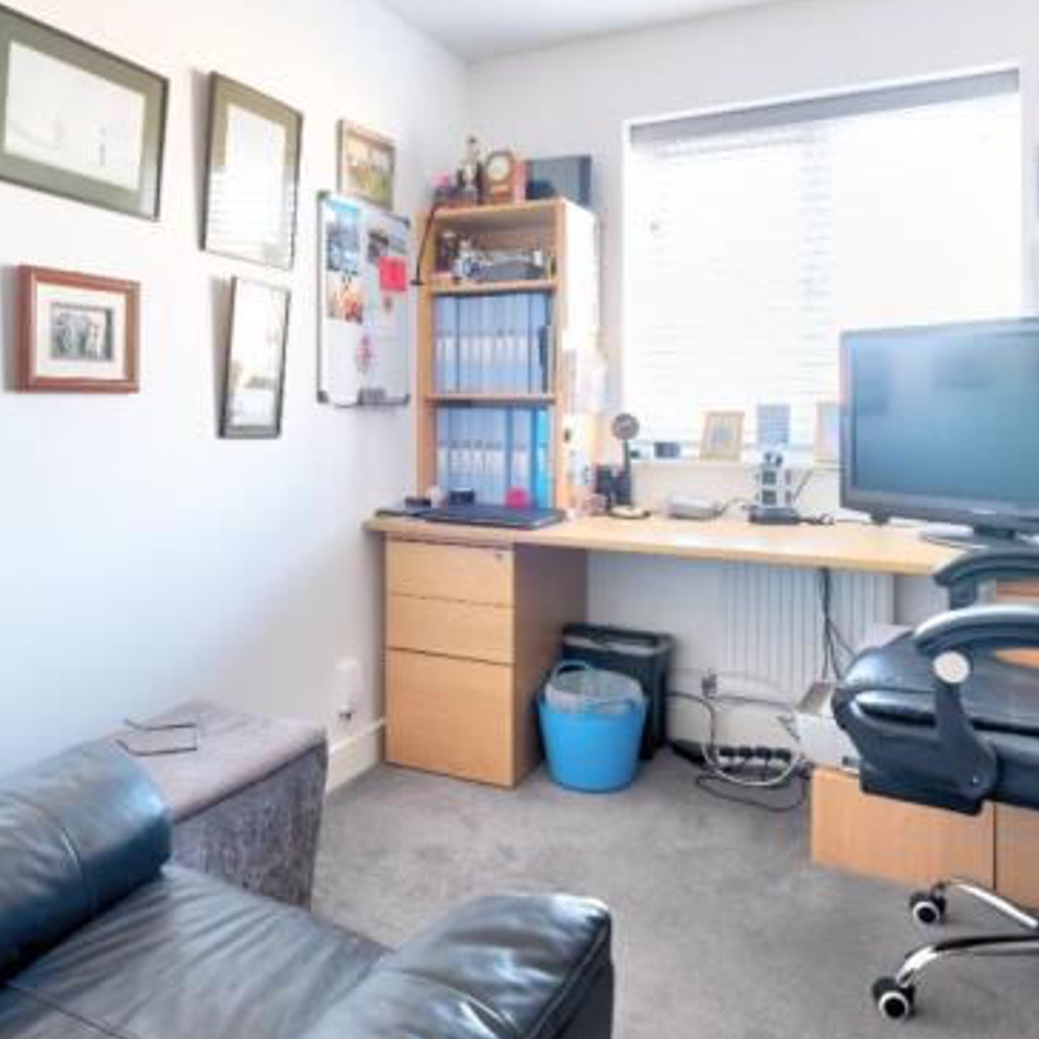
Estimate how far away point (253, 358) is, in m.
2.09
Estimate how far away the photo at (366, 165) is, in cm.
250.9
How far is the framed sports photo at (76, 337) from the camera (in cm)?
168.8
